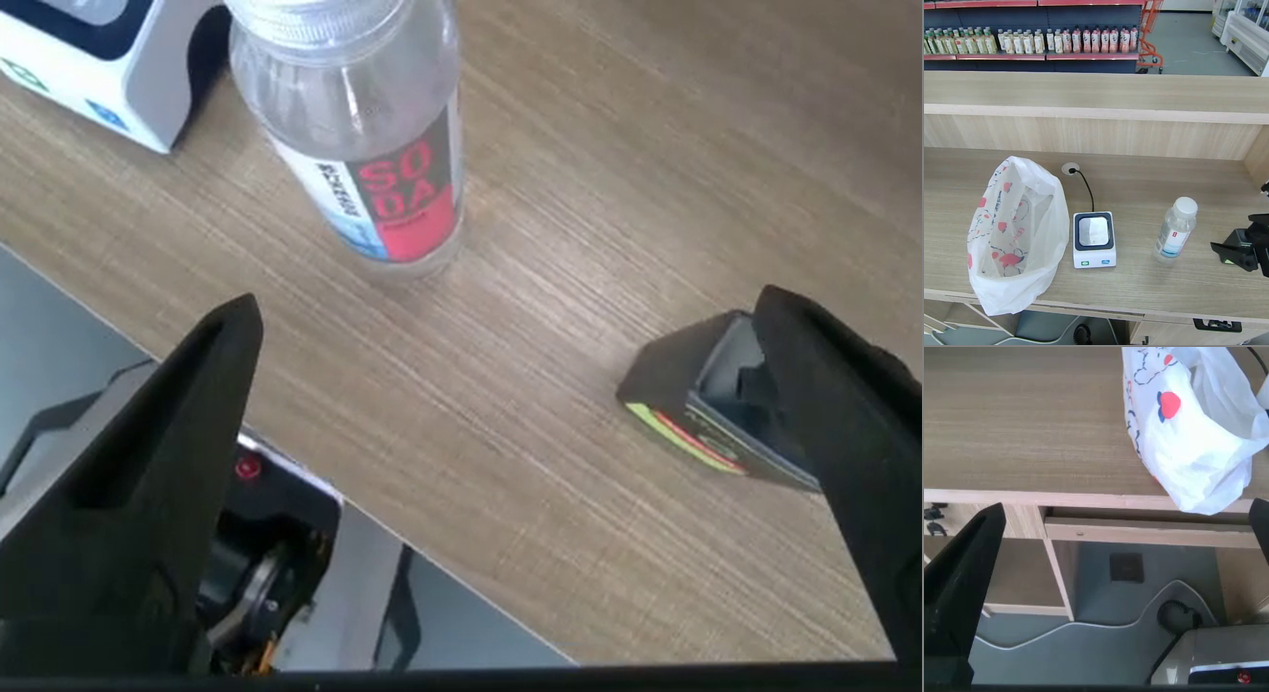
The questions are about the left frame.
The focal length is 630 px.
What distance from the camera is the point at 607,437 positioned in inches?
11.75

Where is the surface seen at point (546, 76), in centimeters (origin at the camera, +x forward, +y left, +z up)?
(31.9, -4.3, 13.7)

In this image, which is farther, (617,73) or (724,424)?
(617,73)

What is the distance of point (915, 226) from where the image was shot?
31.1cm

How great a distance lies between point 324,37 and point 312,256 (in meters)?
0.20

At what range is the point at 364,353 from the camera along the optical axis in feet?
0.99

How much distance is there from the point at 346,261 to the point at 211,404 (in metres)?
0.21

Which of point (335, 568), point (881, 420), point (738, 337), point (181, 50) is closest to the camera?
point (881, 420)

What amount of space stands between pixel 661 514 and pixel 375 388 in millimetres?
147

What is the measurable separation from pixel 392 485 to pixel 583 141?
19.3 centimetres

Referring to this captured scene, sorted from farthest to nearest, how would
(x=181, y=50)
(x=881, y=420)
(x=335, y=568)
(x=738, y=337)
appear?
(x=335, y=568) → (x=181, y=50) → (x=738, y=337) → (x=881, y=420)

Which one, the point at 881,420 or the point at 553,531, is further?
the point at 553,531

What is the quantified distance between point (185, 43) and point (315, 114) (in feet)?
0.63

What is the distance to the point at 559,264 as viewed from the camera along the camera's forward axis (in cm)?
30.7

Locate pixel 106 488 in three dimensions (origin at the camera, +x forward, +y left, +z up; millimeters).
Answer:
(80, 45, -18)

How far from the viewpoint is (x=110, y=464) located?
8.1 cm

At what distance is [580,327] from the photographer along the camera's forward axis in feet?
1.00

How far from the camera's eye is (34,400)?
1057 mm

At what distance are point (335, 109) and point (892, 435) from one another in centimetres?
11.8

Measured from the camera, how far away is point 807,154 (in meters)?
0.31

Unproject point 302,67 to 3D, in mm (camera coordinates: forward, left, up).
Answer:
(126, 32, 56)

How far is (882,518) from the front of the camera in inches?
3.33

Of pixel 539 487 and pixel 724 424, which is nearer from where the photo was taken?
pixel 724 424
